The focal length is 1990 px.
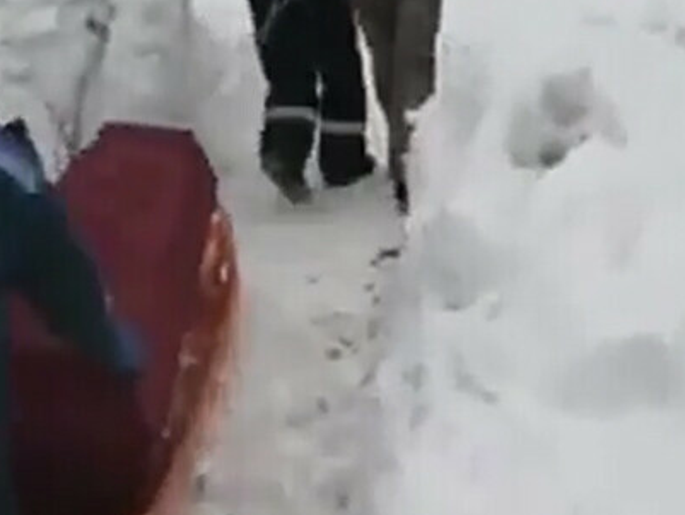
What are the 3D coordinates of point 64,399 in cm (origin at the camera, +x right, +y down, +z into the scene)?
(-55, 28, 391)

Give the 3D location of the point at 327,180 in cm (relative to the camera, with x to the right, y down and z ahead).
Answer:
(-6, -28, 726)

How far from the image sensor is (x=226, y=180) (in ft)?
24.5

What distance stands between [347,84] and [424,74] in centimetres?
31

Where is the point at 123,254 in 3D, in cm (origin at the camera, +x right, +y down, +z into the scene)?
(-50, -1, 454)

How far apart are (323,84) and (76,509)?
345 centimetres

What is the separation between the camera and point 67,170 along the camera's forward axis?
16.6ft

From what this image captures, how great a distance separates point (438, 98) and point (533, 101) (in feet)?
2.71

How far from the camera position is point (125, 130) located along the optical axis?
512cm

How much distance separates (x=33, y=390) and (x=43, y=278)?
0.57 m

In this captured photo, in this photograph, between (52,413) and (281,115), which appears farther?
(281,115)

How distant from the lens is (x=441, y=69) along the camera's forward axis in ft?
27.9

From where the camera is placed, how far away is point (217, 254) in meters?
5.07

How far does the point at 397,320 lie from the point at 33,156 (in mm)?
2358

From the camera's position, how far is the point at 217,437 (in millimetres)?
4995

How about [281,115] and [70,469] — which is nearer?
[70,469]

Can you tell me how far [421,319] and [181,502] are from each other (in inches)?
56.0

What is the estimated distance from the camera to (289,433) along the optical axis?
16.7 feet

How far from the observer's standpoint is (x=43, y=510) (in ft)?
12.9

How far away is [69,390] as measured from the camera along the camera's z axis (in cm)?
392
